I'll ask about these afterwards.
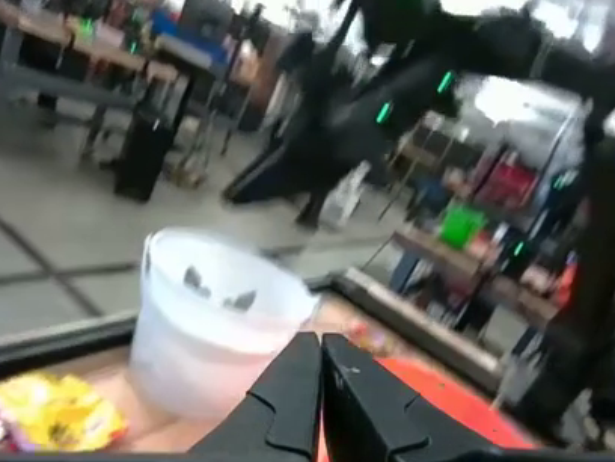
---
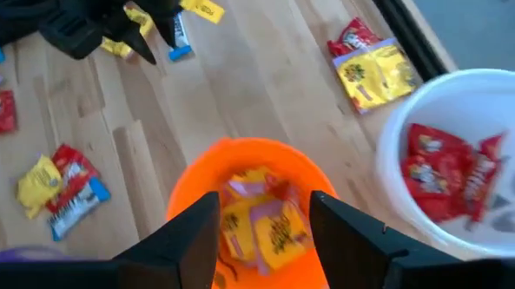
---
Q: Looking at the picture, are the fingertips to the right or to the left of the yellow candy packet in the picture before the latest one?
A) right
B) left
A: A
